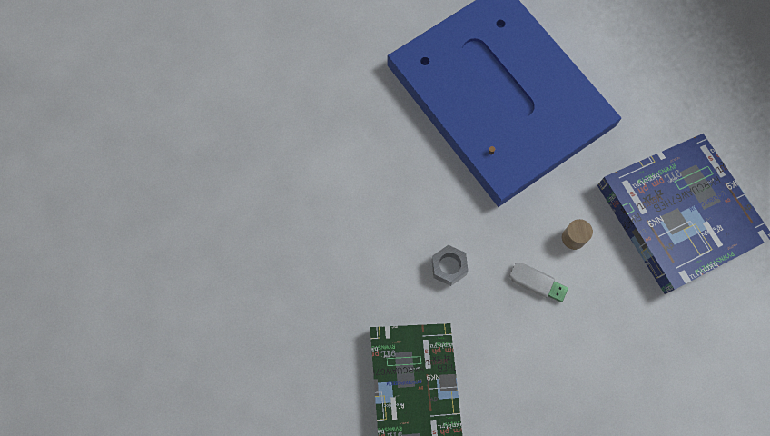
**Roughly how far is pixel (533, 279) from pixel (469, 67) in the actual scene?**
18 cm.

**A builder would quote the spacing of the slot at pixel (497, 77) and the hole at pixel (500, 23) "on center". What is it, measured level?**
5 cm.

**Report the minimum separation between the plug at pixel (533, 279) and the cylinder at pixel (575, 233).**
3 cm.

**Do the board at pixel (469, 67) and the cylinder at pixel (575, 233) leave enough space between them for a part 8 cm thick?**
No.

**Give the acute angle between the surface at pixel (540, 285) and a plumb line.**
89 degrees.

